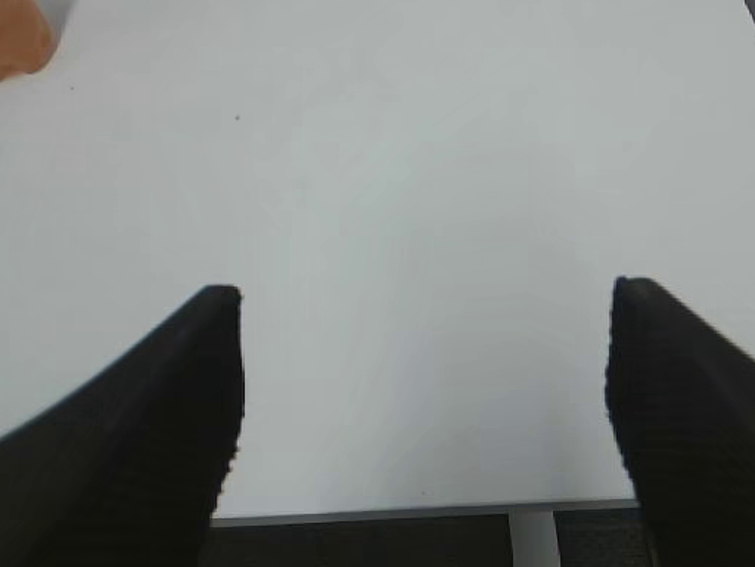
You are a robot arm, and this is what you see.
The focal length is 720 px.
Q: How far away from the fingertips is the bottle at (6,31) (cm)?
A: My estimate: 42.9 cm.
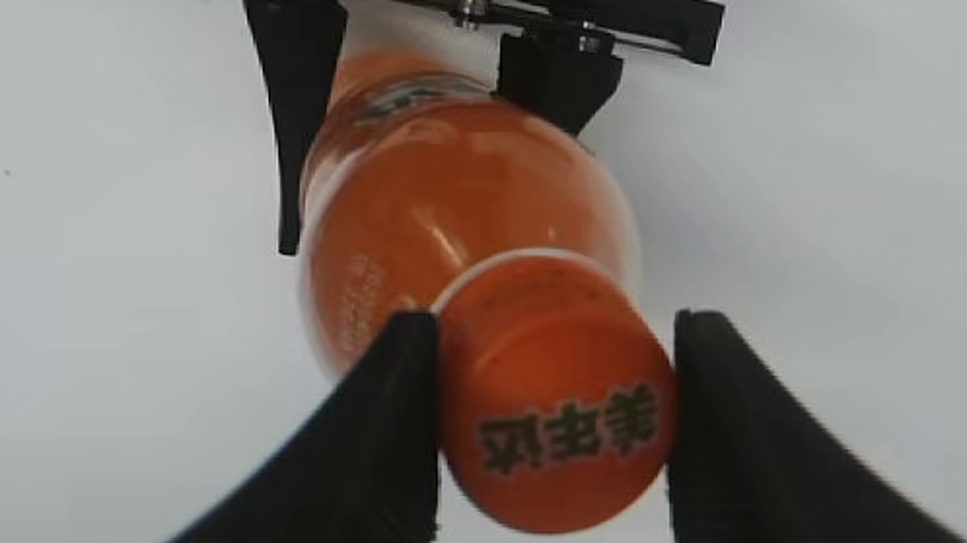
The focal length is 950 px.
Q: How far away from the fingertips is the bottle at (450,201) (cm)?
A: My estimate: 3.7 cm.
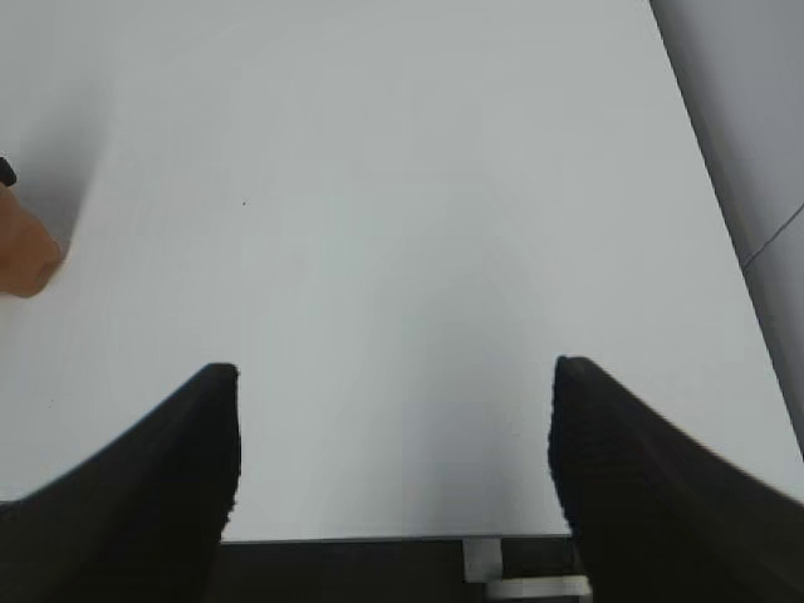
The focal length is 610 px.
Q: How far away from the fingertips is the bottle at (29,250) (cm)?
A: My estimate: 37.8 cm.
